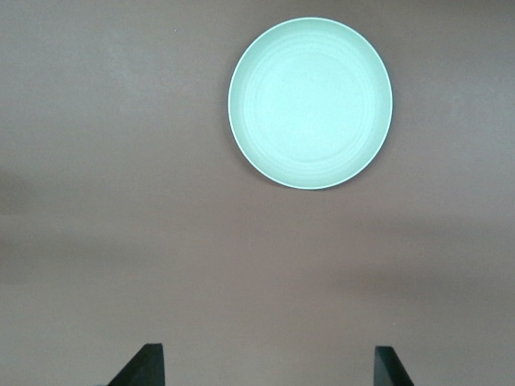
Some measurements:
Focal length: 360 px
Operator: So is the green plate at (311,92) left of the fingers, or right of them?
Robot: right
